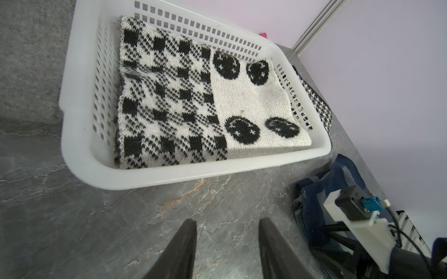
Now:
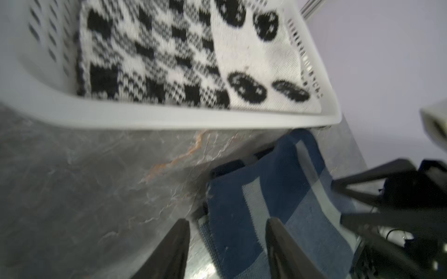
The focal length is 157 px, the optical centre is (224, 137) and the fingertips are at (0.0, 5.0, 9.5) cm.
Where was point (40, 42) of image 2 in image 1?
[96, 132]
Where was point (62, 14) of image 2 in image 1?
[107, 104]
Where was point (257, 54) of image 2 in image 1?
[251, 98]
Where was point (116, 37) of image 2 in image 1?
[140, 111]
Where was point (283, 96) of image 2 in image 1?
[275, 133]
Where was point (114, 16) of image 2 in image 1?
[139, 97]
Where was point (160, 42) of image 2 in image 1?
[171, 104]
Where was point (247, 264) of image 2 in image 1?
out of view
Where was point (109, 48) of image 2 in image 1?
[136, 122]
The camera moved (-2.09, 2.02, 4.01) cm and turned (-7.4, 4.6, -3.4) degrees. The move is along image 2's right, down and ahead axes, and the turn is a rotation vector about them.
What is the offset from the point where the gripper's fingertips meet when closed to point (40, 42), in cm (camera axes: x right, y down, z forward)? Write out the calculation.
Same point in image 1: (96, 132)
Lens distortion: small, but non-square pixels can throw off triangulation
Depth ≈ 8.7 cm
Right of the camera ≈ -10.2 cm
Down from the camera ≈ -4.9 cm
Offset = (right, down, depth) - fingertips = (-10.2, -4.9, 8.7) - (0.0, 5.0, 9.5) = (-10.2, -9.9, -0.8) cm
Between the fingers? no
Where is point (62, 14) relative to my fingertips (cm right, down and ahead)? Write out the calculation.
Same point in image 1: (107, 104)
Lens distortion: small
Without the rotation = (107, 104) rotated by (7.4, -4.6, 3.4) degrees = (84, 71)
Disparity in y = 71 - 14 = 57 px
Pixels from centre = 71 - 137 = -66 px
Depth = (focal length · move down - pixels from centre · move ahead) / disparity = (157 · 2.02 - (-66) · 4.01) / 57 = (317.14 - (-264.66)) / 57 = 581.8 / 57 = 10.2 cm
Right of the camera ≈ -10.6 cm
Down from the camera ≈ -7.5 cm
Offset = (right, down, depth) - fingertips = (-10.6, -7.5, 10.2) - (0.0, 5.0, 9.5) = (-10.6, -12.5, 0.7) cm
Between the fingers? no
